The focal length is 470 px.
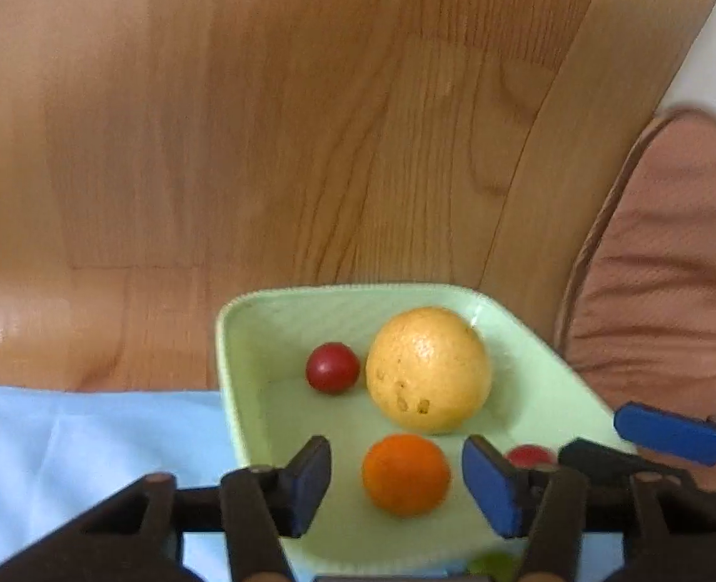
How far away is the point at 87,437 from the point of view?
198mm

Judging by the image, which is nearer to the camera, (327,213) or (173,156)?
(173,156)

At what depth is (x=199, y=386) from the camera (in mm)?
254

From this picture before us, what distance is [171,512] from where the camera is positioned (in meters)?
0.077

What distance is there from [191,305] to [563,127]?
241 millimetres

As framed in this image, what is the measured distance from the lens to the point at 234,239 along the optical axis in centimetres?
25.6

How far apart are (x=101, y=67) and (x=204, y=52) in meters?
0.052

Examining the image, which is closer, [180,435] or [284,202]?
[180,435]

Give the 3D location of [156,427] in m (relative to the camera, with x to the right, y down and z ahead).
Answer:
(-0.103, 0.066, 0.214)

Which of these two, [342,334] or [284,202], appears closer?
[284,202]

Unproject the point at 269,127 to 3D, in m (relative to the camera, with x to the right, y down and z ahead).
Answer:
(-0.044, -0.081, 0.219)

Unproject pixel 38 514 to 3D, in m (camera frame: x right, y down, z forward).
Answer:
(-0.146, 0.093, 0.155)

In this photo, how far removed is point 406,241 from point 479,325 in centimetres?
6.9

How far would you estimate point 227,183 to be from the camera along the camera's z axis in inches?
9.23

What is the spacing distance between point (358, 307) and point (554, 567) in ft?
0.723

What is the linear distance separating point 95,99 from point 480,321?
25.3cm

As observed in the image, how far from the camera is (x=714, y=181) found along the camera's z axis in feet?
0.875

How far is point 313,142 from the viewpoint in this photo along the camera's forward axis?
0.229 m

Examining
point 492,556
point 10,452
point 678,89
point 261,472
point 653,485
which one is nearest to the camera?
point 653,485

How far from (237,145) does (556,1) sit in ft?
0.579

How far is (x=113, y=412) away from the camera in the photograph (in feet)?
0.710

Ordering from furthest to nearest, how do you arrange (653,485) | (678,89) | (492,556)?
1. (678,89)
2. (492,556)
3. (653,485)

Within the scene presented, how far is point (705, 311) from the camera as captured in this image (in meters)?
0.338
